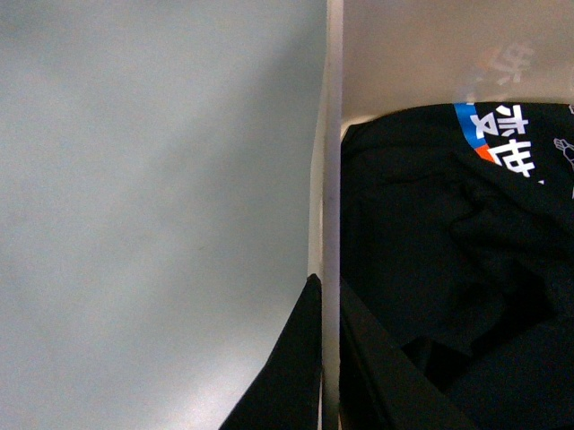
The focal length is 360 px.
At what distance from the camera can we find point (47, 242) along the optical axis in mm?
311

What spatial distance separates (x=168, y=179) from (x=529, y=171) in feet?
0.914

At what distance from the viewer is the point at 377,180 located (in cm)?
24.5

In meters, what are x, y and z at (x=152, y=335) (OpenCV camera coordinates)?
(-0.116, 0.099, 0.306)

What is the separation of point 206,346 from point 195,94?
8.73 inches

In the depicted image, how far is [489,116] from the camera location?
0.816ft

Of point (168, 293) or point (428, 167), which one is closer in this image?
point (428, 167)

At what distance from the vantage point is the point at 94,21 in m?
0.325

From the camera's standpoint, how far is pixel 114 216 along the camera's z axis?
0.313 meters

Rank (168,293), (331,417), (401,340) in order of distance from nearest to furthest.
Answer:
(331,417), (401,340), (168,293)

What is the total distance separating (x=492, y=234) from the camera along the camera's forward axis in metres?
0.233

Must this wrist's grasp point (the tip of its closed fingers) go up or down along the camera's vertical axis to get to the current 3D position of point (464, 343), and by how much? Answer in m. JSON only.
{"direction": "down", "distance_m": 0.059}

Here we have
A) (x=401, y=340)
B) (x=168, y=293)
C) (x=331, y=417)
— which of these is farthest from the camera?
(x=168, y=293)

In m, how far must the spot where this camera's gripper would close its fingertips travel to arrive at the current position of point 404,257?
0.151

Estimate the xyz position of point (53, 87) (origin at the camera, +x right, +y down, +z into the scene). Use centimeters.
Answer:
(-21.1, -12.0, 32.1)

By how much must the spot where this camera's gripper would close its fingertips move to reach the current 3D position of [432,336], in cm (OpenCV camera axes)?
(8.3, 5.6, 12.5)

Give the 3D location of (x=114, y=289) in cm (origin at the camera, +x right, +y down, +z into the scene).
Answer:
(-14.9, 6.0, 30.9)

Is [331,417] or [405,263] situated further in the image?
[405,263]

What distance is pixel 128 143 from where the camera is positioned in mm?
317

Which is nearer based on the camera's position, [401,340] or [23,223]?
[401,340]

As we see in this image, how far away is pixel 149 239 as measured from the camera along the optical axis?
31.1 centimetres

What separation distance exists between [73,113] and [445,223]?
32.4 centimetres

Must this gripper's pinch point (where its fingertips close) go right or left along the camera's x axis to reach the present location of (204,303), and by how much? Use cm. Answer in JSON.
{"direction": "left", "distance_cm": 8.1}

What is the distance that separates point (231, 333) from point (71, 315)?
140 mm

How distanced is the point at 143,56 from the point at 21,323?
258 mm

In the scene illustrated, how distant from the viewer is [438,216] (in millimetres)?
241

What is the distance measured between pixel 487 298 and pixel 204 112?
0.267 m
